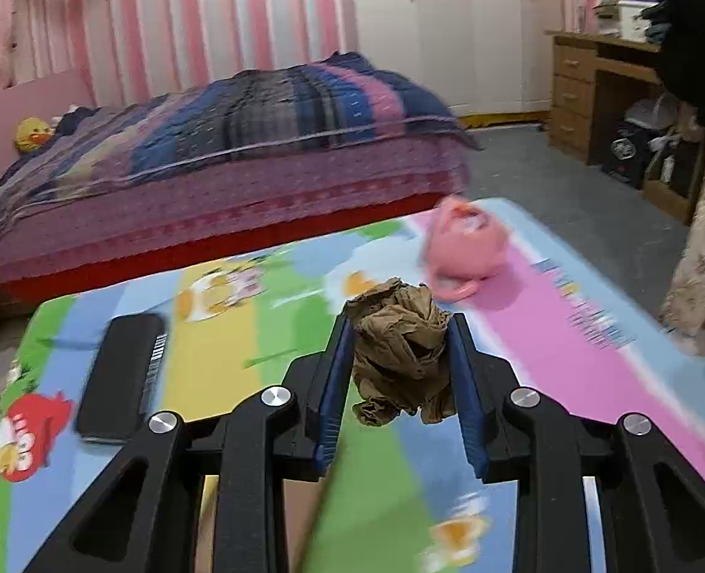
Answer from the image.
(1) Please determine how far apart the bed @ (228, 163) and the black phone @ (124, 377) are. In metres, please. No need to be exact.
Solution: 0.81 metres
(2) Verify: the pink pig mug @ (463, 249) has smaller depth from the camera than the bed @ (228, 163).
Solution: yes
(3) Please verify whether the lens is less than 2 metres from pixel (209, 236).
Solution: yes
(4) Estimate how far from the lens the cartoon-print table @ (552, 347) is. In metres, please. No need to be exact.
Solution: 0.29 metres
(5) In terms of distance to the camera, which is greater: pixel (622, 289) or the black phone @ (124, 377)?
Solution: pixel (622, 289)
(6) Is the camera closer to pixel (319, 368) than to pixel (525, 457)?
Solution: no
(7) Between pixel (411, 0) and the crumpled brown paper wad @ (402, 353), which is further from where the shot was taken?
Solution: pixel (411, 0)
